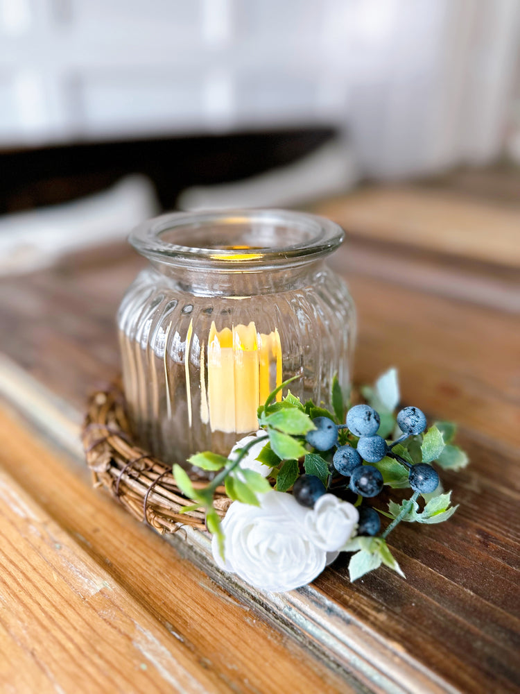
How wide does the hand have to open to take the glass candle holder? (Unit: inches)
4.3

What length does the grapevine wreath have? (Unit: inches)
5.3

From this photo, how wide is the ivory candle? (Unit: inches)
1.2

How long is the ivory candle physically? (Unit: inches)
1.8

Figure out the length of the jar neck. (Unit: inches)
2.7

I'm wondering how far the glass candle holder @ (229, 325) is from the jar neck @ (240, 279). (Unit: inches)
0.8

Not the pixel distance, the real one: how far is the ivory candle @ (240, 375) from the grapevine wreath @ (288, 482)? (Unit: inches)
2.1

